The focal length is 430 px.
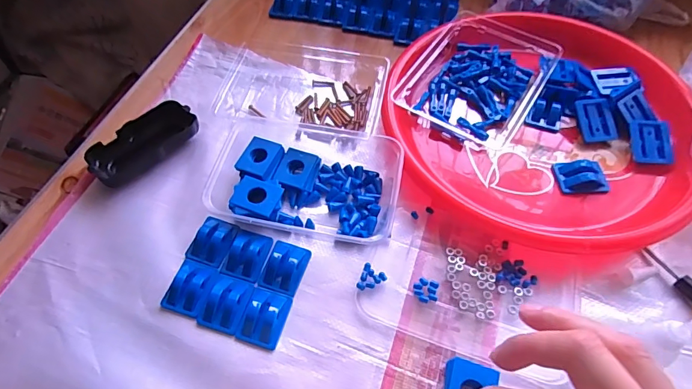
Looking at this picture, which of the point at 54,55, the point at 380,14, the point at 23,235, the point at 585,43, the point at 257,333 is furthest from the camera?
the point at 54,55

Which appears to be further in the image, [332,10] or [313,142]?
[332,10]

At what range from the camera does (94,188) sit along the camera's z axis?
41.4cm

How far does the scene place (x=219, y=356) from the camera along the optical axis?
333mm

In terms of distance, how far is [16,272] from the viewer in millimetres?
369

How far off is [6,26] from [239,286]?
1.09 metres

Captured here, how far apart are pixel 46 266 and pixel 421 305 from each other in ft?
1.08

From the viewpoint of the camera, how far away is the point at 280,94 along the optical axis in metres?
0.49

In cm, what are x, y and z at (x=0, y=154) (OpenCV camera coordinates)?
(-81.0, -9.3, 97.0)

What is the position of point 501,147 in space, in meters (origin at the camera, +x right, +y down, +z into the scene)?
(0.156, -0.048, 0.441)

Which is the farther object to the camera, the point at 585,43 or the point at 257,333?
the point at 585,43

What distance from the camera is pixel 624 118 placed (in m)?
0.44

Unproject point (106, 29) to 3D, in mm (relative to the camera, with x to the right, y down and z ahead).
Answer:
(-577, -397, 996)

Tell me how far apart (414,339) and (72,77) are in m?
1.16

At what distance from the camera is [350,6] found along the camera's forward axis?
0.56 metres

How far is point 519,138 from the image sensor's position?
0.45 m

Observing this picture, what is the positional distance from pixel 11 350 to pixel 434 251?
0.35 metres

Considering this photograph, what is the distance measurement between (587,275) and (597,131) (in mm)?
159

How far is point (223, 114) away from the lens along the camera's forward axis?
47.5cm

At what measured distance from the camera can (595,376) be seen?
0.598 feet

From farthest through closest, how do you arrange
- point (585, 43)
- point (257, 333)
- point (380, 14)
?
1. point (380, 14)
2. point (585, 43)
3. point (257, 333)

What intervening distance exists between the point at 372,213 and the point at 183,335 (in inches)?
7.43

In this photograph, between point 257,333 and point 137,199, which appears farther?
point 137,199
